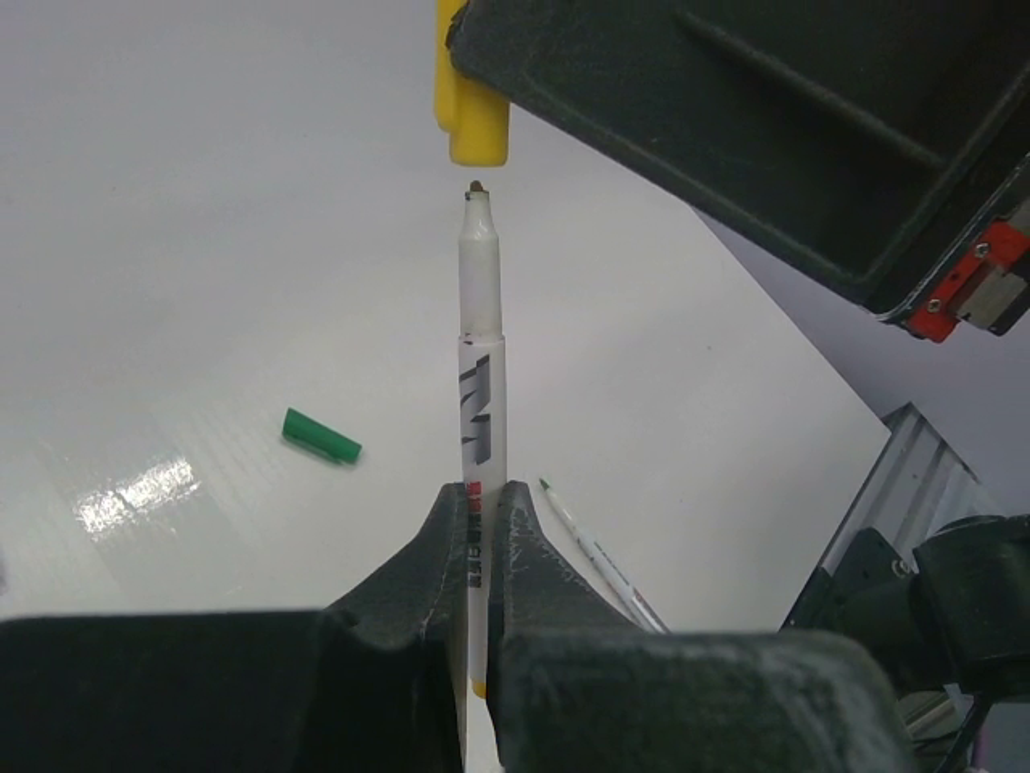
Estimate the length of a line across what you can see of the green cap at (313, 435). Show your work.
Physical size ≈ 4.0 cm
Endpoints: (284, 421), (356, 457)
Size in pixels = √((356 − 284)² + (457 − 421)²) = 80 px
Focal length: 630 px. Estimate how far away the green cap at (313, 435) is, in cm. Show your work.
Depth = focal length × physical size ÷ size in pixels = 630 × 4.0 ÷ 80 = 31.5 cm
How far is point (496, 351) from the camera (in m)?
0.125
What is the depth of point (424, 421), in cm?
35.8
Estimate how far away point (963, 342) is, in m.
0.568
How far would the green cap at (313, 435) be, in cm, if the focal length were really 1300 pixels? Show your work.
Depth = focal length × physical size ÷ size in pixels = 1300 × 4.0 ÷ 80 = 65.0 cm
